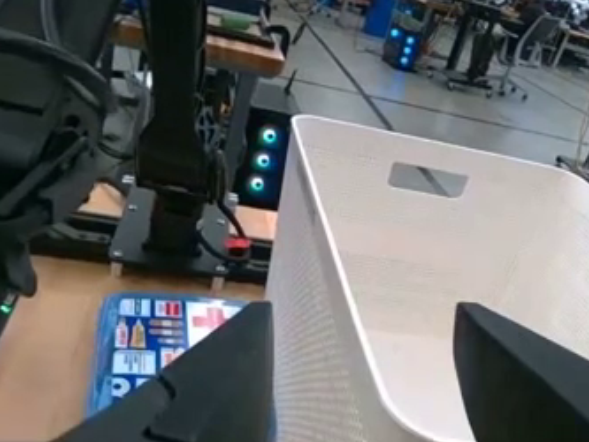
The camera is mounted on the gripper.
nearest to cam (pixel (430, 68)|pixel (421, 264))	pixel (421, 264)
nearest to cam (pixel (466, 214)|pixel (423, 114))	pixel (466, 214)
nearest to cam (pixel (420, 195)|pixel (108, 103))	pixel (108, 103)
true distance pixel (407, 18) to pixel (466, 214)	5133 mm
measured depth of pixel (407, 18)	5262 mm
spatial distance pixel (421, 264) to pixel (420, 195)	74 mm
